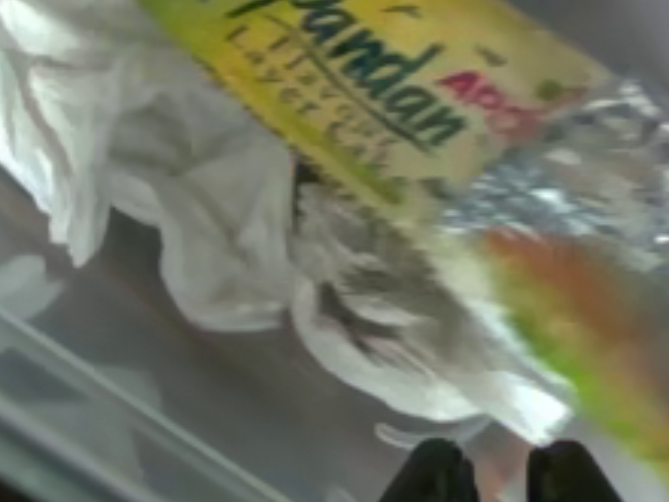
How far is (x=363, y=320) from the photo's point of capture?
0.187 meters

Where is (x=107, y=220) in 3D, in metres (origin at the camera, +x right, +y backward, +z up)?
(-0.041, -0.192, 0.006)

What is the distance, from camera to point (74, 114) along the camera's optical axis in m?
0.165

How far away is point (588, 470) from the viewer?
0.084 metres

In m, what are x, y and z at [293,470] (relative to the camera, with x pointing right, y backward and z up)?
(-0.007, -0.217, -0.045)

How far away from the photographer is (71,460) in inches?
7.88

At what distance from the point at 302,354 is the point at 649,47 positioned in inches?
4.26

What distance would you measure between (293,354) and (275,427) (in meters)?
0.016

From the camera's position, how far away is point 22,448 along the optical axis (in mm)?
197

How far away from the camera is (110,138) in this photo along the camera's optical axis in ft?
0.557

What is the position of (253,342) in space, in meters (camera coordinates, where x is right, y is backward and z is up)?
(-0.015, -0.208, -0.018)

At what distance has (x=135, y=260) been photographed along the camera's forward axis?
0.642 feet

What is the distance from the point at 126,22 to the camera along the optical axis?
0.539ft

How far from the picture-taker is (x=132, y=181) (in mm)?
175

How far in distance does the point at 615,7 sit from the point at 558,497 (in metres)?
0.168
